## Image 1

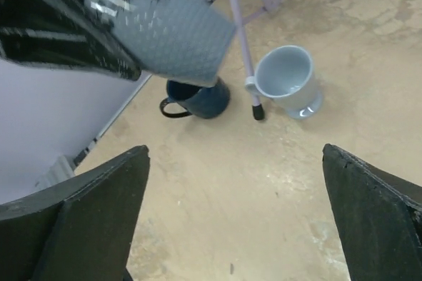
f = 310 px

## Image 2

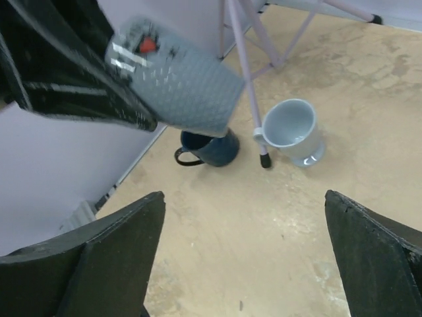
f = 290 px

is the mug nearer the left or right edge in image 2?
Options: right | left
right

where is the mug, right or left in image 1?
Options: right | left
right

